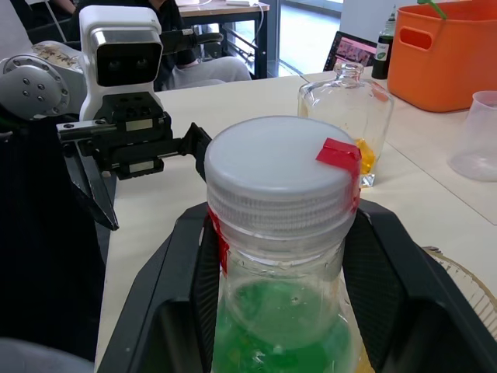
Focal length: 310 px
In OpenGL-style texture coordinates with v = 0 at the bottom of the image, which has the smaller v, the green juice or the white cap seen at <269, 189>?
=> The green juice
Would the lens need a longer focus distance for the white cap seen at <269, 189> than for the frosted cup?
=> No
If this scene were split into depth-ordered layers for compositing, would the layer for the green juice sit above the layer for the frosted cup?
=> Yes
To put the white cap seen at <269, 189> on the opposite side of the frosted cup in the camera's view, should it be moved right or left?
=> Right
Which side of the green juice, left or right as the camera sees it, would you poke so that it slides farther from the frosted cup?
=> Right
